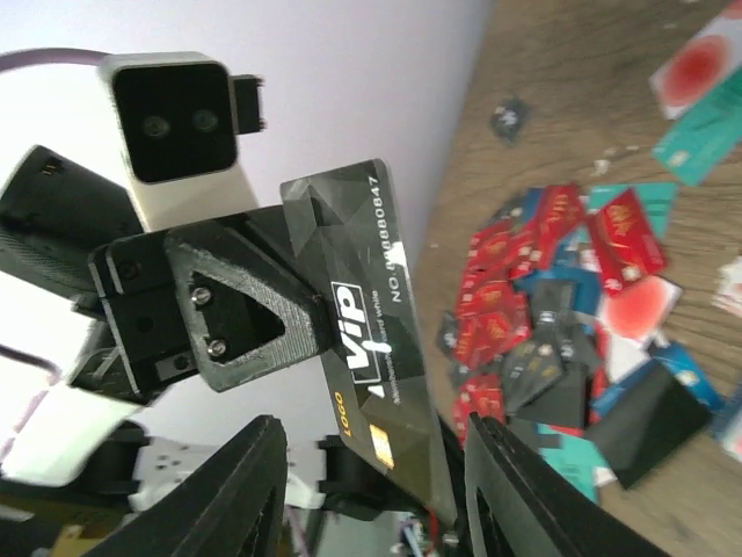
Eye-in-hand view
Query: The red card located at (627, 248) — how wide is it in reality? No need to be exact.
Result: approximately 5 cm
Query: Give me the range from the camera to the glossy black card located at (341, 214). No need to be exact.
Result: approximately 11 cm
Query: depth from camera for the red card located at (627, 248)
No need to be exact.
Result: approximately 37 cm
